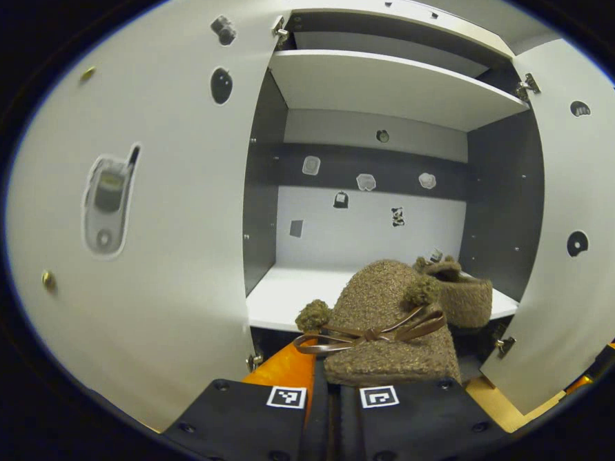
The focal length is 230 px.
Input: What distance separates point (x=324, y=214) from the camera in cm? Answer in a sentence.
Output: Point (x=324, y=214) lies at roughly 48.6 cm from the camera.
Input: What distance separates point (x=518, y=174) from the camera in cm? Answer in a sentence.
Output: Point (x=518, y=174) lies at roughly 29.0 cm from the camera.
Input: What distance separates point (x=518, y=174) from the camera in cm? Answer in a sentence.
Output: Point (x=518, y=174) lies at roughly 29.0 cm from the camera.
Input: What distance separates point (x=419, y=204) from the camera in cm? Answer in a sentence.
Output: Point (x=419, y=204) lies at roughly 46.7 cm from the camera.
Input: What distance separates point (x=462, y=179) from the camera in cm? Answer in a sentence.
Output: Point (x=462, y=179) lies at roughly 44.0 cm from the camera.
